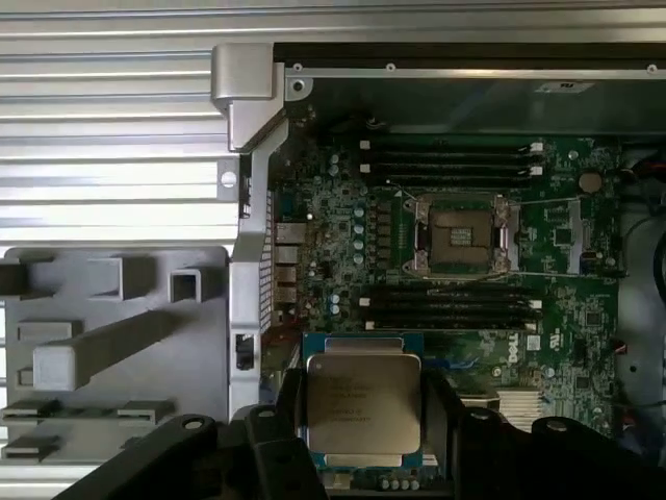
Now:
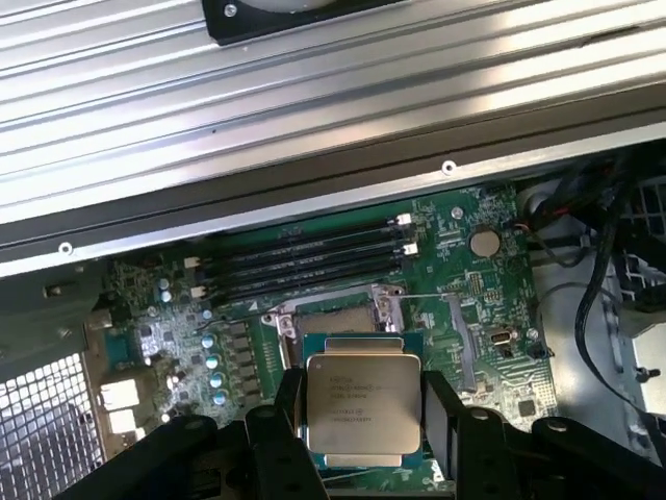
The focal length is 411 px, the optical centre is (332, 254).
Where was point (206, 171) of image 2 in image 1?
hidden
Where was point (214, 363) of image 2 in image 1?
[361, 229]
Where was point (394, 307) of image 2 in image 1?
[512, 215]
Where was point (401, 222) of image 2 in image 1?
[533, 149]
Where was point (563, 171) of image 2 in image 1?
[660, 143]
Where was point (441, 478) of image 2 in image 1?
[514, 360]
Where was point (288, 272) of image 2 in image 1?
[432, 172]
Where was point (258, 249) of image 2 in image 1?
[412, 149]
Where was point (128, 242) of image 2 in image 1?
[431, 72]
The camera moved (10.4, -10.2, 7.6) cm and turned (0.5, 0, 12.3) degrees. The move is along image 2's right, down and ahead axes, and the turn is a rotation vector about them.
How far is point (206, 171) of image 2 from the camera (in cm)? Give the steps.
Same point in image 1: hidden, so can't triangulate
Estimated depth ≈ 32.3 cm
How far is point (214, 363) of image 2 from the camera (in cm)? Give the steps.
Same point in image 1: (361, 229)
Lens distortion: small
With the camera's turn undone = (361, 229) rotated by (-0.5, 0, -12.3) degrees = (355, 227)
Shift in x = 355 - 214 = 141 px
Pixels from centre = 355 - 332 = 23 px
Depth = (focal length × move right - pixels from centre × move ahead) / shift = (411 × 10.4 - 23 × 7.6) / 141 = (4274.4 - 174.8) / 141 = 4099.6 / 141 = 29.1 cm
